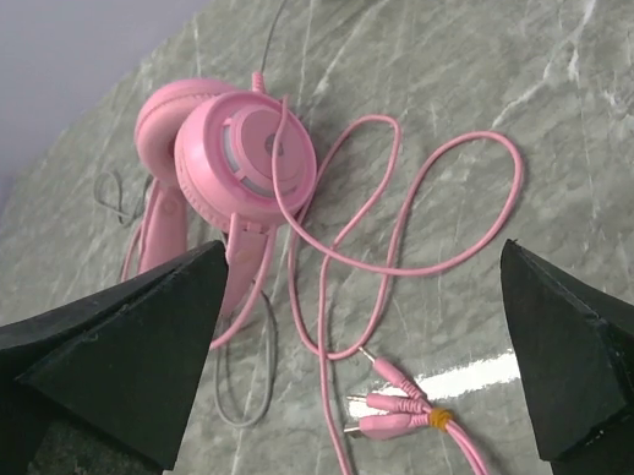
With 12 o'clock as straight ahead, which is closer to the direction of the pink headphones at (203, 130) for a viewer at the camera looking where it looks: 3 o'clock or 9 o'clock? 9 o'clock
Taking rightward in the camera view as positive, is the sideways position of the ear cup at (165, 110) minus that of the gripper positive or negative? Negative
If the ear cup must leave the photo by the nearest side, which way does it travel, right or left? Left
